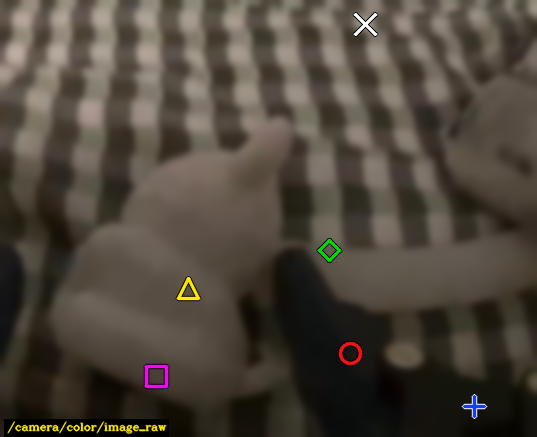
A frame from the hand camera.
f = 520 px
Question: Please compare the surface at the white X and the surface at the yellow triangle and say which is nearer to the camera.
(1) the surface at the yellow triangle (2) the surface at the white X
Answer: 1

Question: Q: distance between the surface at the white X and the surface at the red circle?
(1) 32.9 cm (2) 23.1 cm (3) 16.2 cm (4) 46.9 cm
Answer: 3

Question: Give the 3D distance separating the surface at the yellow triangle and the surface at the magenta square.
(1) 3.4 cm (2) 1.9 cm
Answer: 2

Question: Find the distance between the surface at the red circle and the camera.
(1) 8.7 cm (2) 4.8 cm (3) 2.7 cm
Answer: 1

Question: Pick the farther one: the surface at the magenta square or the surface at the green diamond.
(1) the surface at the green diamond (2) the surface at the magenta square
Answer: 1

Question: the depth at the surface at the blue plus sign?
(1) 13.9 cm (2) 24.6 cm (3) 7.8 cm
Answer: 3

